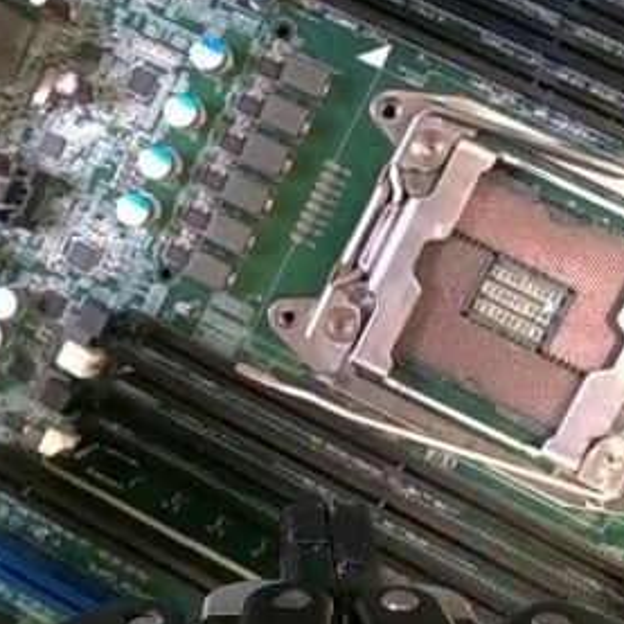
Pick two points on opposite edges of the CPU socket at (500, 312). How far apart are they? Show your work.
Actual span ≈ 7.5 cm
Edges: (452, 446), (562, 143)
Span in pixels = √((562 − 452)² + (446 − 143)²) = 322 px
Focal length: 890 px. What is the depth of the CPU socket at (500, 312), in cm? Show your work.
Depth = focal length × actual span ÷ span in pixels = 890 × 7.5 ÷ 322 = 20.7 cm
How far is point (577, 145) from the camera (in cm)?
20.7
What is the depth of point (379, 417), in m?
0.21
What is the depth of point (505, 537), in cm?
21.0
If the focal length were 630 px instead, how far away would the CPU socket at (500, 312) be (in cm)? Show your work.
Depth = focal length × actual span ÷ span in pixels = 630 × 7.5 ÷ 322 = 14.7 cm
